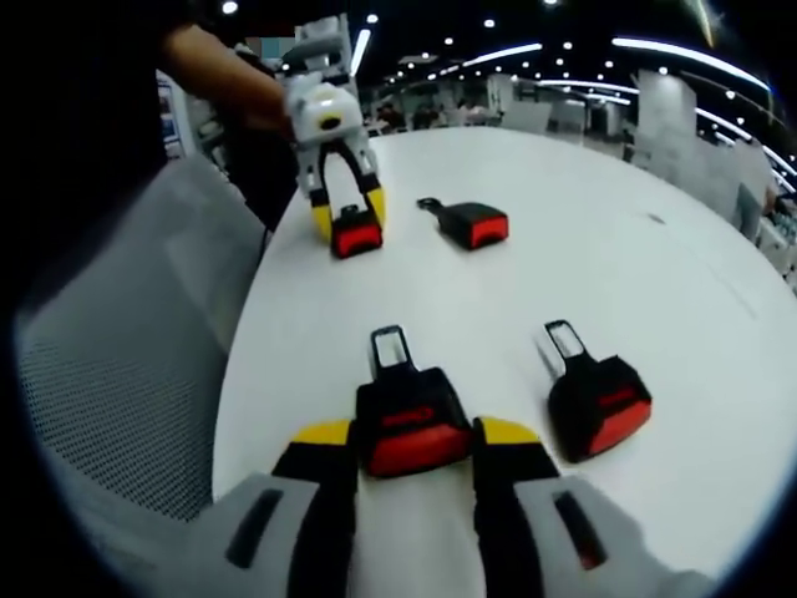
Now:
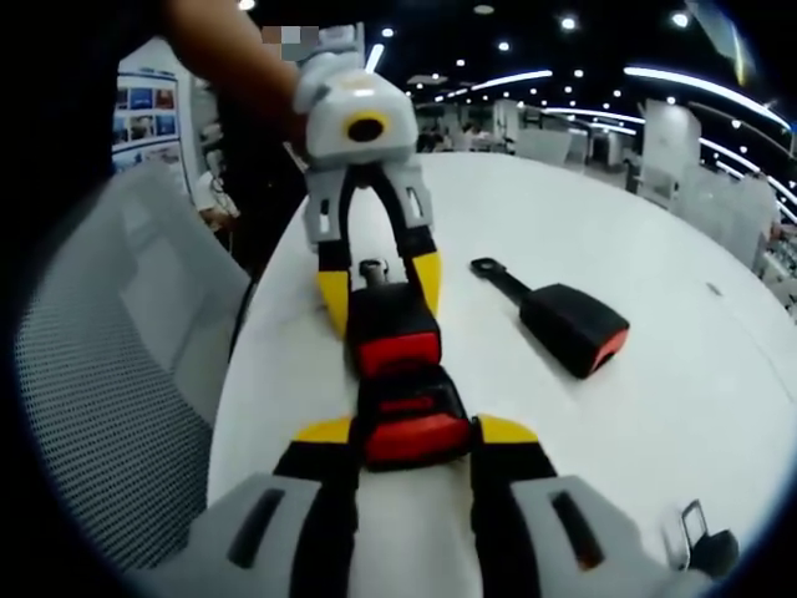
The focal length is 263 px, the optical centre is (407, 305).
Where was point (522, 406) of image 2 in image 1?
[426, 263]
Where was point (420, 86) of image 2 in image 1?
[411, 66]
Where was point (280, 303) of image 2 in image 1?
[289, 237]
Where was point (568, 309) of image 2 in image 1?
[463, 211]
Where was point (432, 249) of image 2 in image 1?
[378, 186]
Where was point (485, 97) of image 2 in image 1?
[477, 73]
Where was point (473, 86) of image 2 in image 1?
[465, 63]
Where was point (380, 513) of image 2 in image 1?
[333, 312]
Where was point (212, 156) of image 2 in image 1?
[216, 150]
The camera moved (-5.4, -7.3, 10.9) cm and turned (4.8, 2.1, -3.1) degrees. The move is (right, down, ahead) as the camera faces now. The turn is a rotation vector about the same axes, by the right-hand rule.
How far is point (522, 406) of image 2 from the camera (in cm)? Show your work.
Match in image 1: (426, 263)
Lens distortion: too large to triangulate
Estimated depth ≈ 12.8 cm
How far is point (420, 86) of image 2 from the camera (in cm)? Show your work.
Match in image 1: (411, 66)
Lens distortion: too large to triangulate
Estimated depth ≈ 442.8 cm
